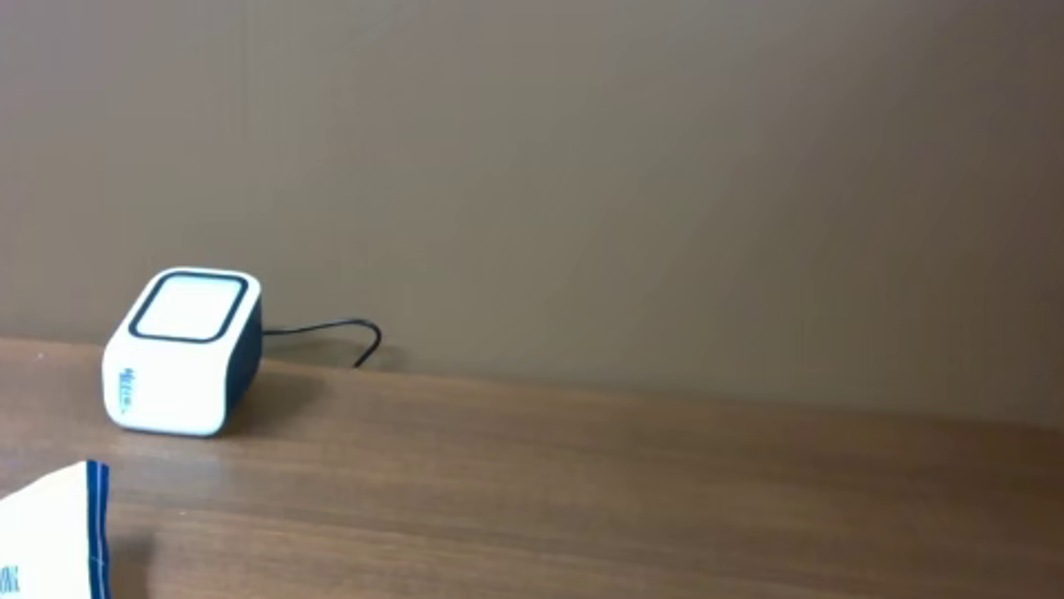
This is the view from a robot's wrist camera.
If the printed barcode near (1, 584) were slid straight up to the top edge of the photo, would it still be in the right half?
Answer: no
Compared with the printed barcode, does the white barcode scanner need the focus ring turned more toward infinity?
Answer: yes
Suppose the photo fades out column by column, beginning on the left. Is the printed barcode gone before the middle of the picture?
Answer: yes
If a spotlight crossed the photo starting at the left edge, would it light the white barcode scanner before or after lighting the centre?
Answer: before
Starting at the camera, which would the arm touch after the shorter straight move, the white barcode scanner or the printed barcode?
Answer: the printed barcode
